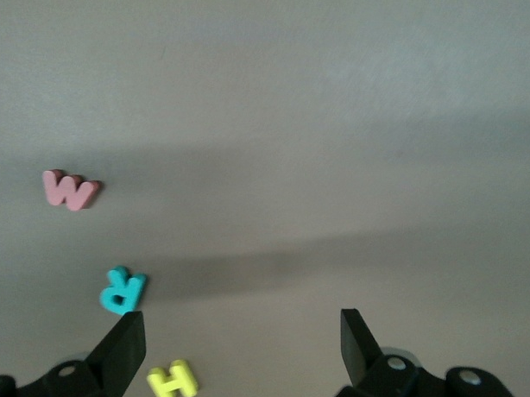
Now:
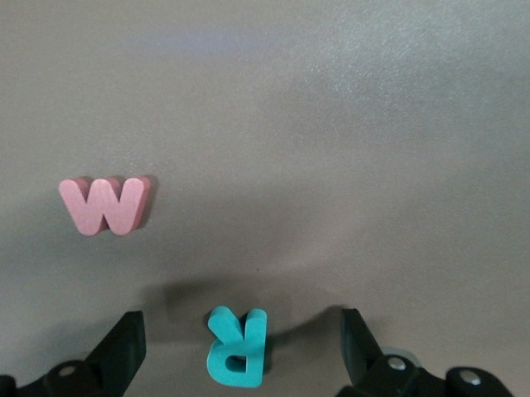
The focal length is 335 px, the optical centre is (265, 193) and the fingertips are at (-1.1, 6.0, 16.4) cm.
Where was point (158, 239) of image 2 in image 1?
[94, 218]
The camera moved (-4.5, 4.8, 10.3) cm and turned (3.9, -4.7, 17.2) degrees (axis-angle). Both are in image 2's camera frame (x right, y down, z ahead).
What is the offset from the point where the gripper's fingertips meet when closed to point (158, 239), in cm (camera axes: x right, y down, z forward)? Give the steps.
Match in image 1: (94, 218)
Lens distortion: small
Corrected for the turn = (94, 218) rotated by (-3.9, 4.7, -17.2) degrees = (143, 284)
Disparity in y = 284 - 239 = 45 px
Pixels from centre = 284 - 193 = 91 px
Depth = (focal length × move down - pixels from centre × move ahead) / disparity = (335 × 4.8 - 91 × 10.3) / 45 = (1608 - 937.3) / 45 = 670.7 / 45 = 14.9 cm
Right of the camera = (x - centre x) × depth / focal length = (158 - 265) × 14.9 / 335 = -4.8 cm
Down from the camera = (y - centre y) × depth / focal length = (239 - 193) × 14.9 / 335 = 2.0 cm
From the fingertips = (right, down, depth) - fingertips = (-4.8, 2.0, 14.9) - (-1.1, 6.0, 16.4) = (-3.7, -4.0, -1.5) cm
Between the fingers? no
